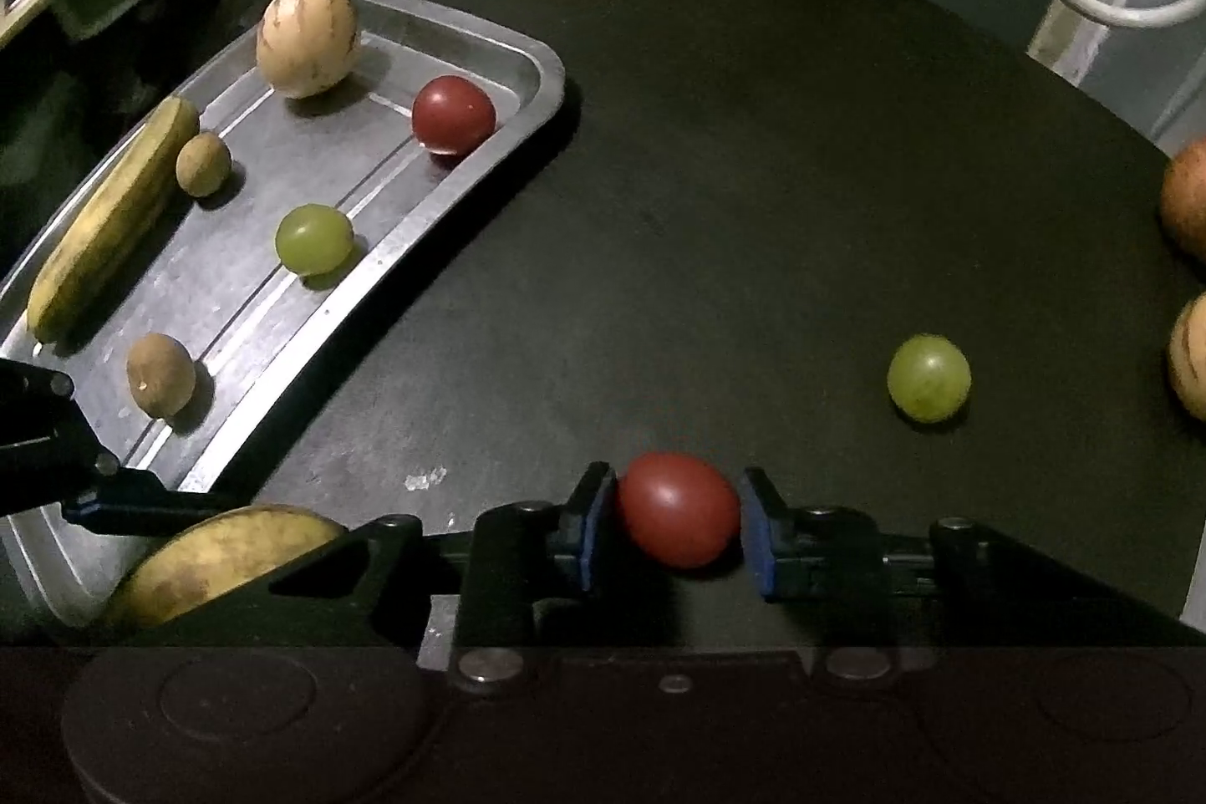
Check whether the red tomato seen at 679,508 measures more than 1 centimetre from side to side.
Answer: Yes.
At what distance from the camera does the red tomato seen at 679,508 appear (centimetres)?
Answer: Around 14.1 centimetres.
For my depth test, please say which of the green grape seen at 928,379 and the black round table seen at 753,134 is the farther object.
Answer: The more distant is the black round table.
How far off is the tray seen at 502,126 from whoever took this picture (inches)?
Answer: Roughly 8.6 inches.
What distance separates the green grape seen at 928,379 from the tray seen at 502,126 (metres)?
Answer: About 0.173 metres, straight-line.
